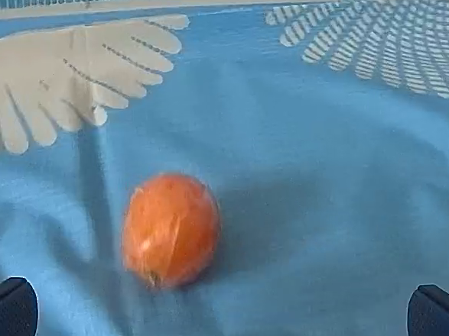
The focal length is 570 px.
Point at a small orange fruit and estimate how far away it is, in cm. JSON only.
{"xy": [173, 231], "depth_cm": 19.4}
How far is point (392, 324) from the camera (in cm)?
19.1
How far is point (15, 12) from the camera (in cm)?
35.3
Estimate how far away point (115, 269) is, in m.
0.207
